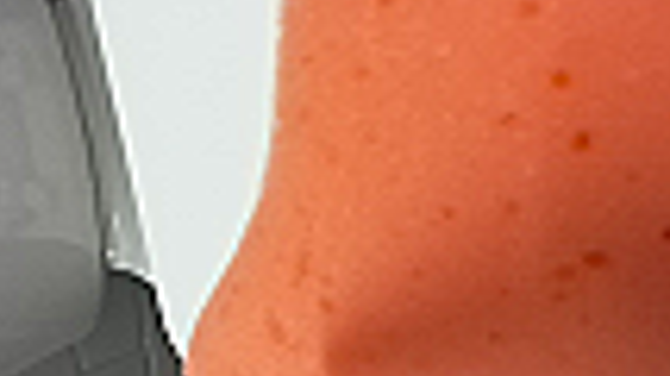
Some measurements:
camera proximity the sponge at [541, 172] vs the surface at [53, 28] ... the sponge at [541, 172]
the white lid at [190, 78] camera depth ... 30.2 centimeters
distance from the sponge at [541, 172] to the white lid at [190, 78] ... 25.1 centimeters
